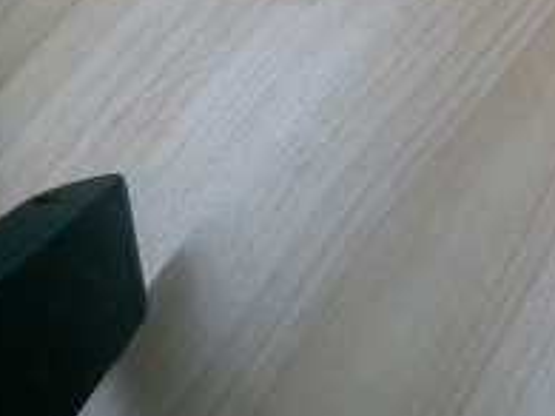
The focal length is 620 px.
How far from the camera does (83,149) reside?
0.377ft

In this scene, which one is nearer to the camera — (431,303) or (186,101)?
(431,303)

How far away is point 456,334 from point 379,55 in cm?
5.2

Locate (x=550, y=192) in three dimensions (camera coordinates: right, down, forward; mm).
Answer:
(45, -3, 97)

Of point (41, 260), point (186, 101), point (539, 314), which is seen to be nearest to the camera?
point (41, 260)

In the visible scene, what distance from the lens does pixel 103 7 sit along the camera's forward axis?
12.7 cm

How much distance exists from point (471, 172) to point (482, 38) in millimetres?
28

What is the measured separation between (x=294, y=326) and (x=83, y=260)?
3.4 cm

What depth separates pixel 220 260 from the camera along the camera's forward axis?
0.337ft

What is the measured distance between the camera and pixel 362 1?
0.117 metres

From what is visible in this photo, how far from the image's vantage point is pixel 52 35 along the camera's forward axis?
12.6 cm

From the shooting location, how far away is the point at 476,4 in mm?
113

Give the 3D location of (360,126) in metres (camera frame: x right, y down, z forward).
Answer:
(0.015, -0.014, 0.107)

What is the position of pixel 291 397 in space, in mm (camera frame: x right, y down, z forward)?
(2, 28, 92)

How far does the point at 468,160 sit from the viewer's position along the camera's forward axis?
10.1 cm

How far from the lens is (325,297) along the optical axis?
0.097 meters

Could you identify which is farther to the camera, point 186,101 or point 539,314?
point 186,101

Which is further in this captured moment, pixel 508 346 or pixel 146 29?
pixel 146 29

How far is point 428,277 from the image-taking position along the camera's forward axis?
95 mm

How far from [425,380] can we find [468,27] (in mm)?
65

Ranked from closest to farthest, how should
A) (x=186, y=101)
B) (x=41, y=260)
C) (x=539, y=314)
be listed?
1. (x=41, y=260)
2. (x=539, y=314)
3. (x=186, y=101)

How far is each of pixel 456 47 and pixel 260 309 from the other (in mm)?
59
